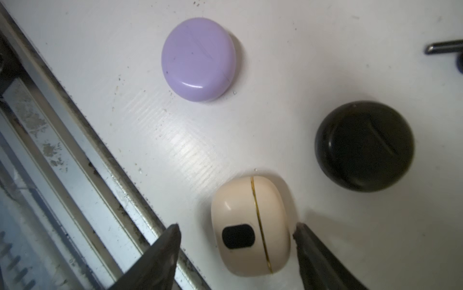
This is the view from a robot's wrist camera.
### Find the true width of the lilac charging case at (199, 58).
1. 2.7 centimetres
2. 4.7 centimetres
2

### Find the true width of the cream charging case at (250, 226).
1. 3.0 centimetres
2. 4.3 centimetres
2

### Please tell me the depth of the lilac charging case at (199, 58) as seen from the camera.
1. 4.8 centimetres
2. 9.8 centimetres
2

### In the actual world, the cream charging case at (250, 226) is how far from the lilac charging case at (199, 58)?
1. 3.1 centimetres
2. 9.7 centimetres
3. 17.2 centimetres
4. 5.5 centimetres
2

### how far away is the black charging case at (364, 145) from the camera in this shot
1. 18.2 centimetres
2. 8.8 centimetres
2

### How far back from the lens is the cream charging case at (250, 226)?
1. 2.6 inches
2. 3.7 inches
2

